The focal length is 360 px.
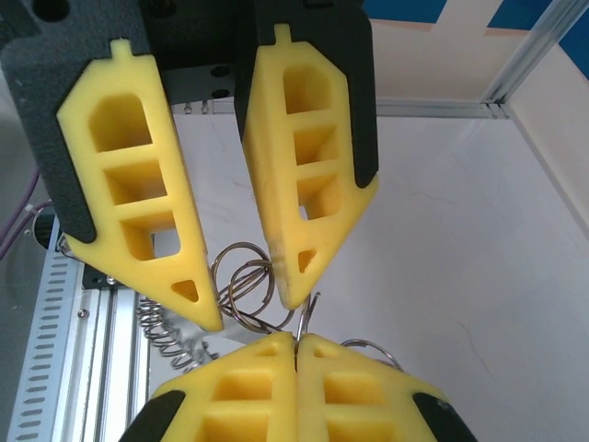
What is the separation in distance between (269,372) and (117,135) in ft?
0.198

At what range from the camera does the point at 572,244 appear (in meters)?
0.600

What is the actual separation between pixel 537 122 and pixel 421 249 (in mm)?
443

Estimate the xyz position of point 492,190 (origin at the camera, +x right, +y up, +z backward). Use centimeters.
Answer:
(35.5, 5.5, -63.8)

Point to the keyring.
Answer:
(249, 287)

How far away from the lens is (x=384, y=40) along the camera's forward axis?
672 millimetres

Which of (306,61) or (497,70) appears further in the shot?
(497,70)

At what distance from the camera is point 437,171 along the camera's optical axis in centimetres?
64.0

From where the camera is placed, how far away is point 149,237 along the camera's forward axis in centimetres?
9.2

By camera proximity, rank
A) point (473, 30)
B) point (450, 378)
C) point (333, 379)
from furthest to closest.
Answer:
point (473, 30), point (450, 378), point (333, 379)

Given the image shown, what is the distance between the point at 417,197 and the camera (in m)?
0.601

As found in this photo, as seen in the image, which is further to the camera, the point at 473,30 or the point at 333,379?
the point at 473,30

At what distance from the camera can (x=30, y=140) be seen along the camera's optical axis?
0.224 feet

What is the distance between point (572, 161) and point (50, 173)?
83.9cm

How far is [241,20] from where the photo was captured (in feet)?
0.291

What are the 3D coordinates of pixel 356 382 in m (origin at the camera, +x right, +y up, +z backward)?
(0.013, -0.032, -0.072)

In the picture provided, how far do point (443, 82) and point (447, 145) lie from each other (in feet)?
0.631

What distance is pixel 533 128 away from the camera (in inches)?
29.69
